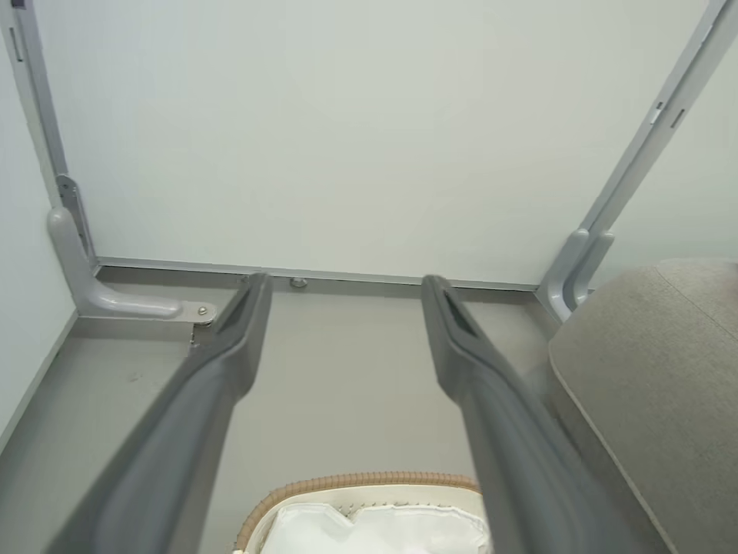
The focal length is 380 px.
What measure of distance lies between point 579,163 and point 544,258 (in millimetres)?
222

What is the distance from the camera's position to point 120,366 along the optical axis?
1.920 feet

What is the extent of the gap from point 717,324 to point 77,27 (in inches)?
34.50

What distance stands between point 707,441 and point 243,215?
70.0 cm

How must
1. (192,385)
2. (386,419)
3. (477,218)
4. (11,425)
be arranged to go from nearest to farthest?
(192,385)
(11,425)
(386,419)
(477,218)

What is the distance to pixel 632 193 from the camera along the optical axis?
0.784 m

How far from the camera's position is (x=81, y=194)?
56.7cm

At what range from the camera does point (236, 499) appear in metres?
0.487

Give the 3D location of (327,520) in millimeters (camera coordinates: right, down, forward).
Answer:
(-43, 260, 401)

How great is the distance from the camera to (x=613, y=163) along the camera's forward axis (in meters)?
0.732

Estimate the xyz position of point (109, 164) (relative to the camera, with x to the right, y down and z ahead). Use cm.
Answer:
(-41.0, -17.9, 54.7)

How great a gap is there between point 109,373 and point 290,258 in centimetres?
36.8

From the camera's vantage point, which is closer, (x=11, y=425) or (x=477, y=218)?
(x=11, y=425)

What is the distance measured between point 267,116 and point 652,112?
0.676 m

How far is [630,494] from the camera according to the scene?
51.0 cm

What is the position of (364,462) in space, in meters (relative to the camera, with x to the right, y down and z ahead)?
(-0.007, 0.278, 0.570)

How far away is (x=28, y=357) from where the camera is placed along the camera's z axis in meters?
0.432

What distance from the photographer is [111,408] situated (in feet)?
1.740

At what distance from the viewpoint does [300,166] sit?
24.19 inches

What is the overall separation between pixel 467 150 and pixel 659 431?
48.3 centimetres

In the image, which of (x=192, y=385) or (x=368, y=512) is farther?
(x=368, y=512)

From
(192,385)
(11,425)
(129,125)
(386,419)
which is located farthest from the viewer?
(386,419)

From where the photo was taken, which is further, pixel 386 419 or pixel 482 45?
pixel 386 419
